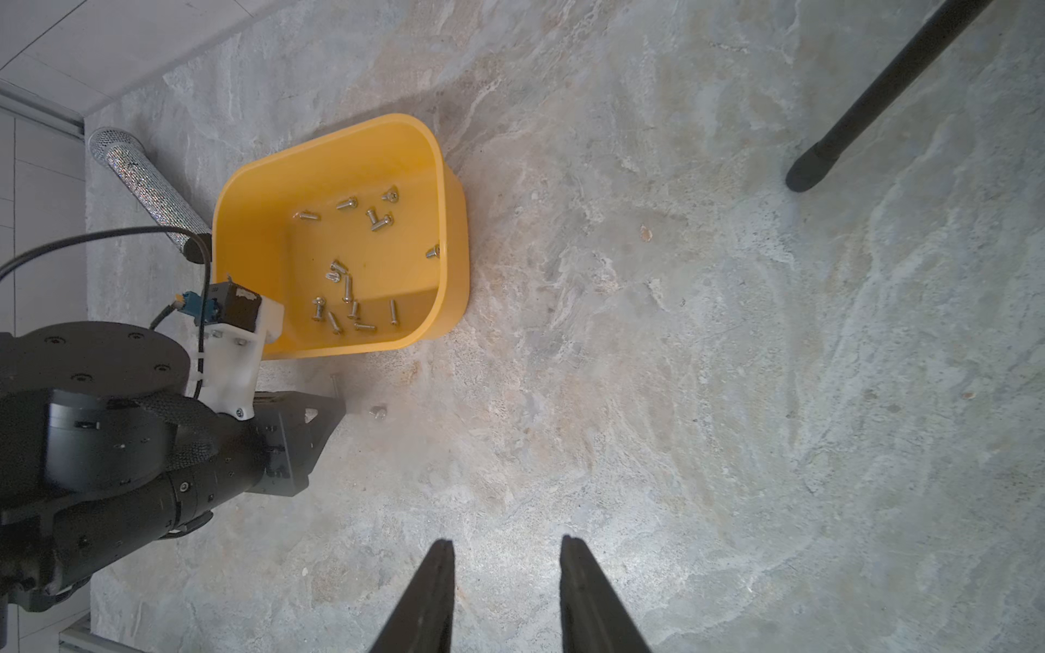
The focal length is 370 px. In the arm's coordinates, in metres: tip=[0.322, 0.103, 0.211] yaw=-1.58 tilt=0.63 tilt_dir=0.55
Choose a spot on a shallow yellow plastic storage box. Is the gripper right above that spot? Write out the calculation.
Shallow yellow plastic storage box: pixel (277, 250)
Going straight down, the gripper lands at: (603, 433)
Offset right in the image ≈ -0.344 m
Offset up in the image ≈ 0.164 m
Image right, in the arm's axes = (cos(yaw), sin(yaw)) = (cos(-1.58), sin(-1.58)) = (-0.009, -1.000)
Image up, in the arm's axes = (-sin(yaw), cos(yaw)) = (1.000, -0.009)
Move = offset right × image right + offset up × image up = -0.344 × (-0.009, -1.000) + 0.164 × (1.000, -0.009) = (0.167, 0.343) m
Goal = tip + move = (0.322, 0.103) + (0.167, 0.343) = (0.489, 0.446) m
Length of the move = √(0.167² + 0.343²) = 0.381 m
Lined up (within 0.02 m)? 0.381 ≥ 0.02, so no
